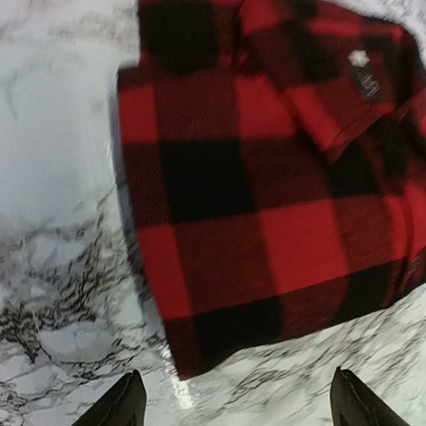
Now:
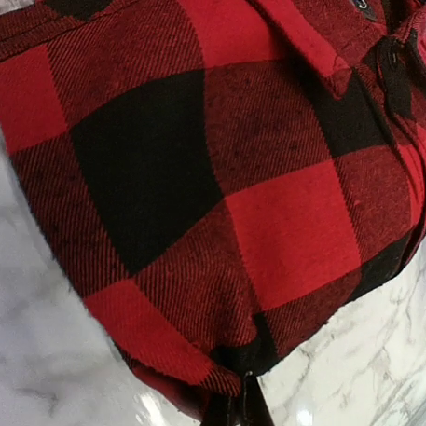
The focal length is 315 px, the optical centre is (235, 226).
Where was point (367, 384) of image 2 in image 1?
out of view
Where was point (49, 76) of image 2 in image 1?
moved
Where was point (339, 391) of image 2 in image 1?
out of view
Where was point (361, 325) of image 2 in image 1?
hidden
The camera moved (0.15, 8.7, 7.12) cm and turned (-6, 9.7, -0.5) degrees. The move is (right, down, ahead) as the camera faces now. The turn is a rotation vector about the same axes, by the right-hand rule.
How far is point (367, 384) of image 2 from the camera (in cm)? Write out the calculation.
In image 1: out of view, so can't triangulate
Depth ~ 21.1 cm
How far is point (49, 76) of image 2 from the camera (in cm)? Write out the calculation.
In image 1: it moved, so can't triangulate
Depth ~ 7.4 cm
